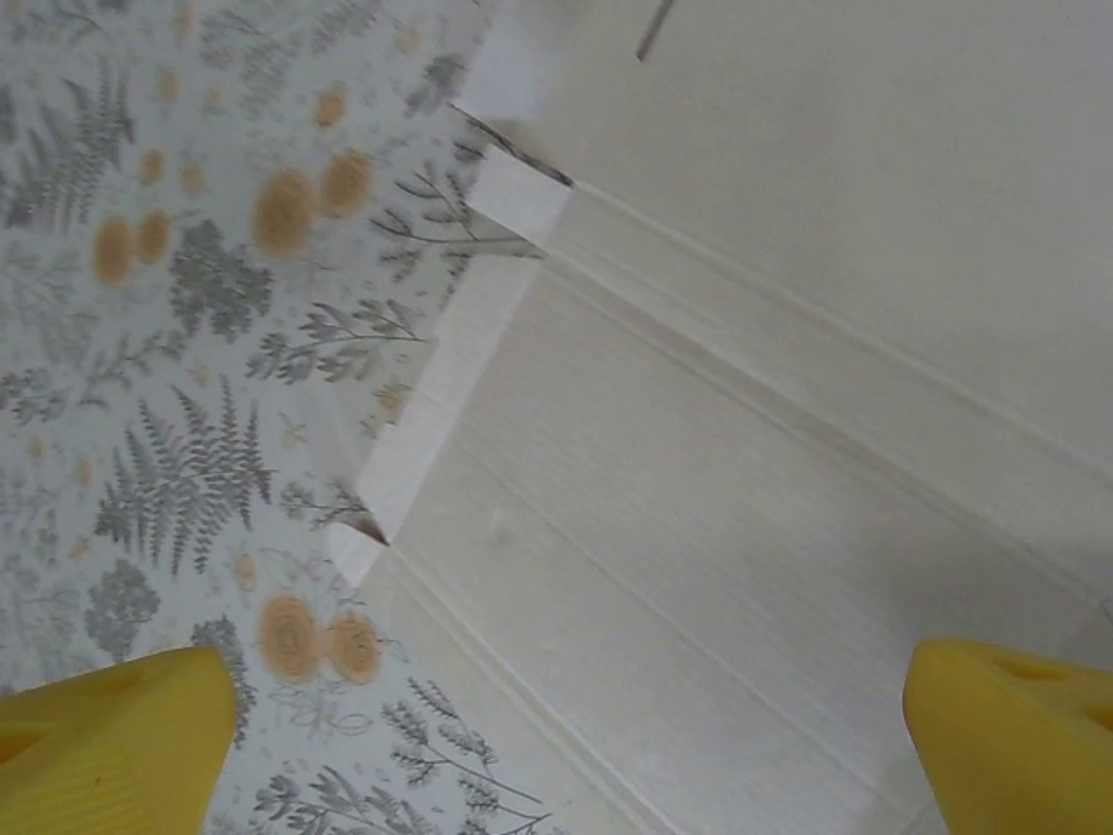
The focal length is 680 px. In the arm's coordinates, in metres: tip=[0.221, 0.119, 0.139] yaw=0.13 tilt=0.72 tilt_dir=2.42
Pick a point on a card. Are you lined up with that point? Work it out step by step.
Card: at (783, 435)
Spot straight below the gripper: (779, 563)
Gap right in the image ~ 0.003 m
Gap up in the image ~ 0.038 m
Image right, in the arm's axes = (cos(yaw), sin(yaw)) = (cos(0.13), sin(0.13)) = (0.992, 0.130)
Image up, in the arm's axes = (-sin(yaw), cos(yaw)) = (-0.130, 0.992)
Move = gap right * image right + gap up * image up = 0.003 * (0.992, 0.130) + 0.038 * (-0.130, 0.992) = (-0.002, 0.038) m
Target = tip + move = (0.221, 0.119) + (-0.002, 0.038) = (0.219, 0.157) m
Length of the move = sqrt((-0.002)**2 + 0.038**2) = 0.038 m
Lined up (within 0.02 m)? 0.038 >= 0.02, so no
